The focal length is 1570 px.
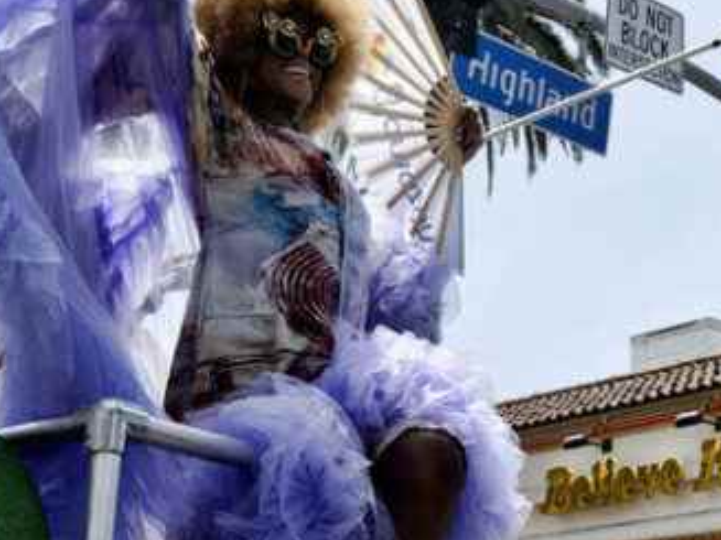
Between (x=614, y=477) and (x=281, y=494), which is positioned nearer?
(x=281, y=494)

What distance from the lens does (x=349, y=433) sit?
246 centimetres

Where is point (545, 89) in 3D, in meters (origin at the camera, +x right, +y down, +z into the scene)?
(0.98, -0.96, 8.30)

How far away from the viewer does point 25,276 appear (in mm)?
2238

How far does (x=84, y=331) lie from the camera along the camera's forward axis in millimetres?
2261

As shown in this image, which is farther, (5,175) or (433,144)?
(433,144)

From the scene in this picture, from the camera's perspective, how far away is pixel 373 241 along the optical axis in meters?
3.08

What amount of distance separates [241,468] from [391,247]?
84 cm

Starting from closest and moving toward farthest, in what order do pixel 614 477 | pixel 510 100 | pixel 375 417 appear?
pixel 375 417
pixel 510 100
pixel 614 477

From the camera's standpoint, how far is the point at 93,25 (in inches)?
101

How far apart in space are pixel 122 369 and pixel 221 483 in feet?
0.86

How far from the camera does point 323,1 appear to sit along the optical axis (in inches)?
120

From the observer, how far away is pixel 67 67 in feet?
7.93

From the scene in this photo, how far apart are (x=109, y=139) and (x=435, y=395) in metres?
0.67

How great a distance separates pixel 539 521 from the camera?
25.1 meters

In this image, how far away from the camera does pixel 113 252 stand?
8.36ft

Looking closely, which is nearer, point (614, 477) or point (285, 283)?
point (285, 283)

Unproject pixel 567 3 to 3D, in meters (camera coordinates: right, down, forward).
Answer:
(1.09, -1.40, 8.20)

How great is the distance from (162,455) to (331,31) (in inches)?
41.3

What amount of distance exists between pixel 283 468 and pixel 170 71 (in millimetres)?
709

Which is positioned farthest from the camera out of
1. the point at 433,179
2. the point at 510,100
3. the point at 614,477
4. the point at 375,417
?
the point at 614,477

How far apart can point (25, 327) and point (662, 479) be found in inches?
837

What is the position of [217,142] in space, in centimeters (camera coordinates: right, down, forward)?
(-25, -23, 285)
